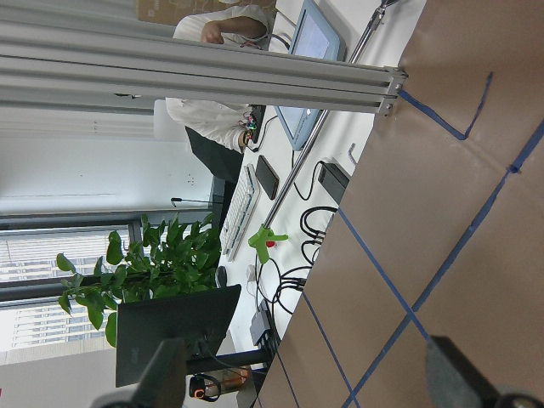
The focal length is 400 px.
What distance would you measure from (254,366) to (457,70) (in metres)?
1.067

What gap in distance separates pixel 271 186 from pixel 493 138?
0.786 meters

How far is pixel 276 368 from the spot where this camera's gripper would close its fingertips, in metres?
0.945

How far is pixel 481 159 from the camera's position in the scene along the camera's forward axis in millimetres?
459

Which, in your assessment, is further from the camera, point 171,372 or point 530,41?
point 530,41

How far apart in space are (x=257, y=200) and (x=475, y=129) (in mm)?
899

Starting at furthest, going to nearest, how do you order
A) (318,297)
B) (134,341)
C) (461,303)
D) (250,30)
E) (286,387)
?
(250,30) > (134,341) > (286,387) > (318,297) > (461,303)

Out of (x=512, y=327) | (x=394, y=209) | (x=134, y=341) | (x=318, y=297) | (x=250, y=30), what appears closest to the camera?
(x=512, y=327)

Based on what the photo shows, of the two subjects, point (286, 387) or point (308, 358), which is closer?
point (308, 358)

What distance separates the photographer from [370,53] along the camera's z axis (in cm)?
75.2

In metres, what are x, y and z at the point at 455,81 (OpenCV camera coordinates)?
(0.224, -0.152, 0.488)

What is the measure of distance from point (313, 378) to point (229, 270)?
818 millimetres

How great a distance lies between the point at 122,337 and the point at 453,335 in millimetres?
840

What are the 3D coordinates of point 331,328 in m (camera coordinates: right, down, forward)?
(0.112, 0.244, 0.775)

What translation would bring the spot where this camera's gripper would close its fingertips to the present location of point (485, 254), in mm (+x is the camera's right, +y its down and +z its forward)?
(233, 1, 297)

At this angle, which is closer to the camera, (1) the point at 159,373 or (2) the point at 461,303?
(1) the point at 159,373

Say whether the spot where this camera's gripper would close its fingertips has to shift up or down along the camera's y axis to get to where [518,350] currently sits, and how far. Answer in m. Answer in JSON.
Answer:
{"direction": "down", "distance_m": 0.101}

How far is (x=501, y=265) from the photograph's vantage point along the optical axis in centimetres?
43.9

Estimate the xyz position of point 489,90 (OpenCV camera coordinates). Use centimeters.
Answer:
(24.4, -12.9, 44.6)

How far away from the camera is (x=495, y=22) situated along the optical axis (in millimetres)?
437

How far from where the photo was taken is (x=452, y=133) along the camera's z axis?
0.494 m

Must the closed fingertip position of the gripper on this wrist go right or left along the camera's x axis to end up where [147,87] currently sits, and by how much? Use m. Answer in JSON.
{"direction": "left", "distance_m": 0.154}

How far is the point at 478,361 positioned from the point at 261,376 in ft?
2.788

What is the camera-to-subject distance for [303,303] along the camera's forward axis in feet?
2.875

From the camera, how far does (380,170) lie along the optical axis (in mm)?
623

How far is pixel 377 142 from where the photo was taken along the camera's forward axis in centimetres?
62.6

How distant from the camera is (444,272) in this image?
0.513 m
